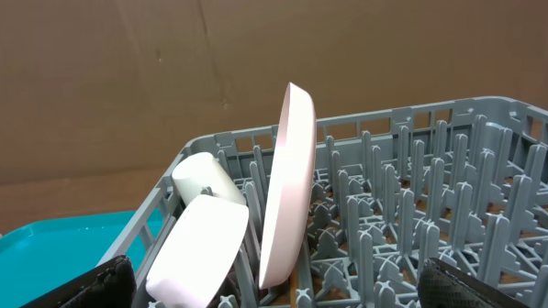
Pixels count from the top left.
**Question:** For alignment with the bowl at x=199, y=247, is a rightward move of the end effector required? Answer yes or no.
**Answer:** no

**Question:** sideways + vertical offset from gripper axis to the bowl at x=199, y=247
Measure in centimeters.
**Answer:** left by 6 cm; down by 9 cm

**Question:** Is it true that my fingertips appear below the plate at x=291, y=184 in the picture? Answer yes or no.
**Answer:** yes

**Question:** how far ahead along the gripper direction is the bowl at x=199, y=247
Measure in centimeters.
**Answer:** 12 cm

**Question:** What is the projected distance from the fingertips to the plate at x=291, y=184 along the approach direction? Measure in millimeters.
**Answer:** 102 mm

